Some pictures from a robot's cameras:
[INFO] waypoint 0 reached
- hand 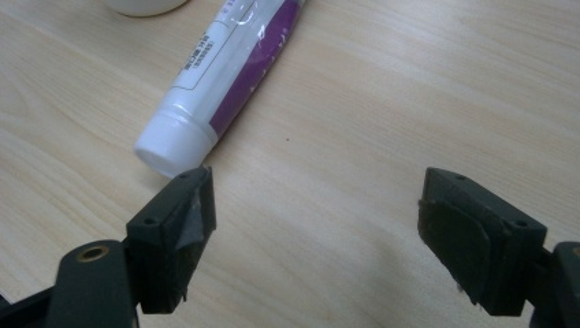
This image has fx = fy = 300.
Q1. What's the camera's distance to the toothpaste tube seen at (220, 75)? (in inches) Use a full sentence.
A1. The toothpaste tube seen at (220, 75) appears at a camera distance of 5.4 inches.

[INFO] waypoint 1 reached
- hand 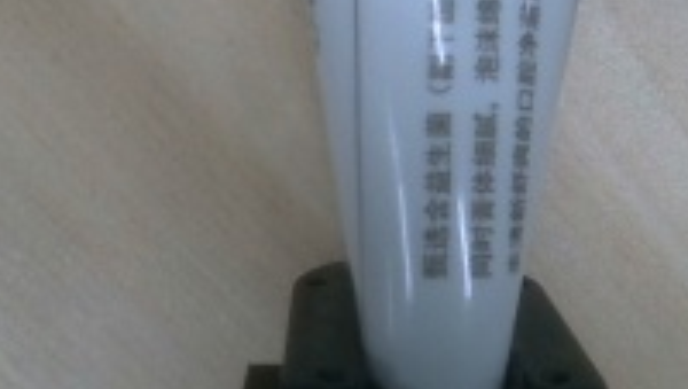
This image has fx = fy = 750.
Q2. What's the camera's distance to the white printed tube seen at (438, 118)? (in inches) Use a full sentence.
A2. Measured from the camera, the white printed tube seen at (438, 118) is 2.6 inches away.

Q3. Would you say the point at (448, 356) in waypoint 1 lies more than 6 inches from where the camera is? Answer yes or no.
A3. No

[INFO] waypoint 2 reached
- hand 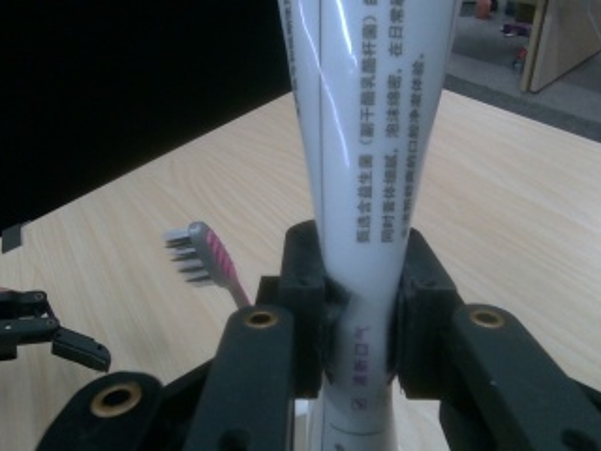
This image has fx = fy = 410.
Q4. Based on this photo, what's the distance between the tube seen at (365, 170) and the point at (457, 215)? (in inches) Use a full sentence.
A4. The segment joining the tube seen at (365, 170) and the point at (457, 215) has a length of 13.2 inches.

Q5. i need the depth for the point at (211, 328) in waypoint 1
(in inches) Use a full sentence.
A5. The point at (211, 328) in waypoint 1 appears at a camera distance of 4.6 inches.

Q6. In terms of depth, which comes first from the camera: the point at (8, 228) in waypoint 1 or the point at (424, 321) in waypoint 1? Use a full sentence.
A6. Of the point at (8, 228) in waypoint 1 and the point at (424, 321) in waypoint 1, the camera is closer to the point at (424, 321) in waypoint 1.

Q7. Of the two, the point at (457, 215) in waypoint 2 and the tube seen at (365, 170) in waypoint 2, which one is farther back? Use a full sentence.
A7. Depth comparison of the point at (457, 215) in waypoint 2 and the tube seen at (365, 170) in waypoint 2: the farther is the point at (457, 215) in waypoint 2.

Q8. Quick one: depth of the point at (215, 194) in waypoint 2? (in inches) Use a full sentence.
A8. As far as I can tell, the point at (215, 194) in waypoint 2 is 18.2 inches from the camera.

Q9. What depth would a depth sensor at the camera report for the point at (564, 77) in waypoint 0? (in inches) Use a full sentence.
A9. The picture puts the point at (564, 77) in waypoint 0 at a depth of 6.5 inches.

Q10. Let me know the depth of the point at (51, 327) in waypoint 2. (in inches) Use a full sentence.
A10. The picture puts the point at (51, 327) in waypoint 2 at a depth of 11.0 inches.

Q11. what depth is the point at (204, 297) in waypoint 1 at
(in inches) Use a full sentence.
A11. The point at (204, 297) in waypoint 1 has a depth from the camera of 4.5 inches.

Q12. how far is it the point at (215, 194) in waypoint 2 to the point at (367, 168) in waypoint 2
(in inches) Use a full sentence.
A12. The estimated distance from the point at (367, 168) in waypoint 2 to the point at (215, 194) in waypoint 2 is 16.2 inches.

